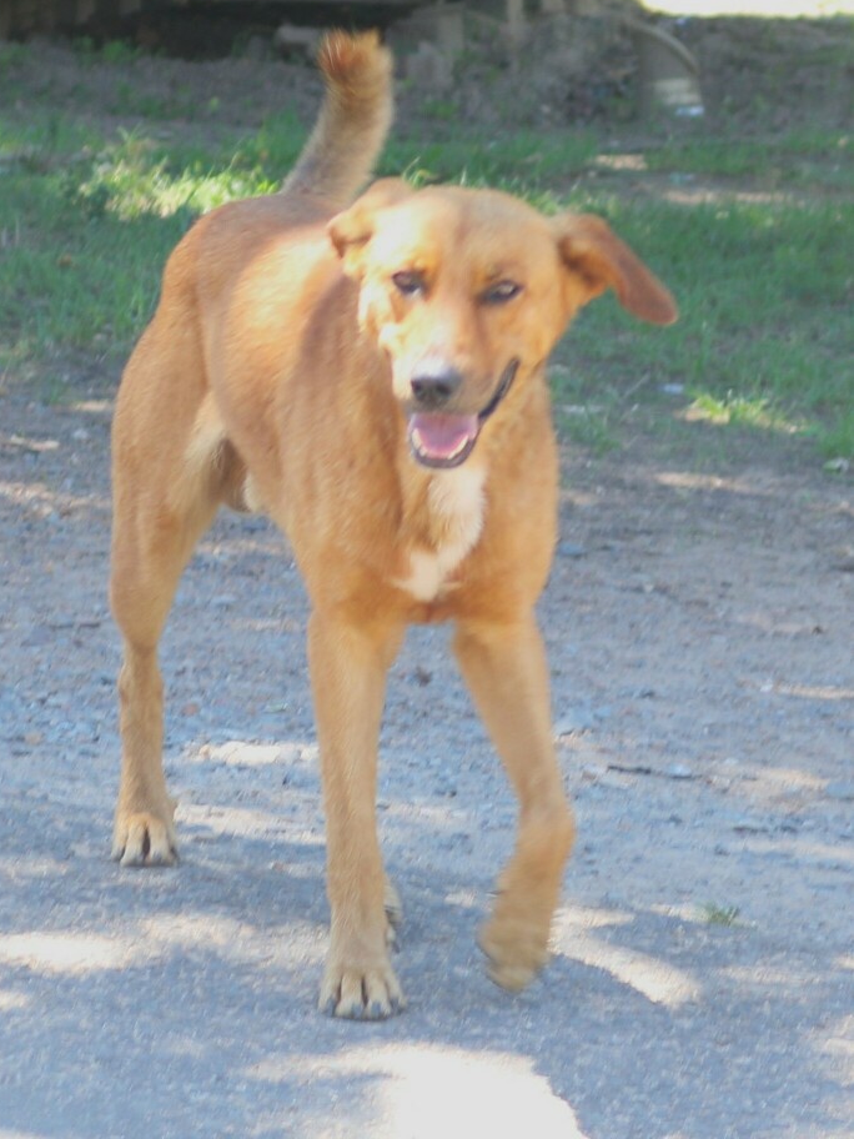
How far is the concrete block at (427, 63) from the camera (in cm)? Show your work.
Endpoints: (402, 66), (453, 66)
Actual span ≈ 31.2 cm
Span in the image = 453 - 402 = 51 px
Focal length ≈ 1990 px
Depth = focal length × actual span / span in the image = 1990 × 31.2 / 51 = 1217.4 cm
